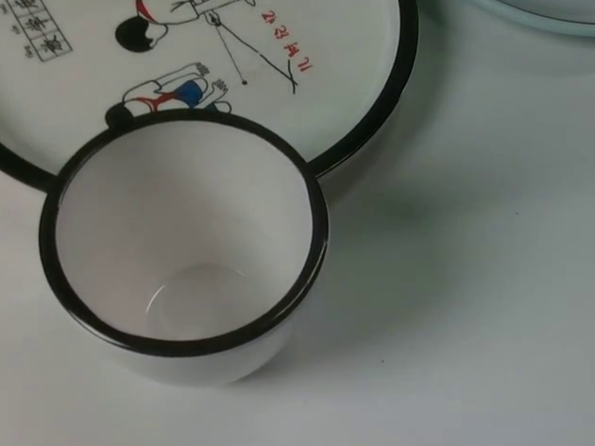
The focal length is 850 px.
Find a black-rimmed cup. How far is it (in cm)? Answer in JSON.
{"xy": [184, 221], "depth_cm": 27.9}
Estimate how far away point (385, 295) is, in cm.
31.5
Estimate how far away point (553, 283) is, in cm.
32.6
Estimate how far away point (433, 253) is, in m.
0.325
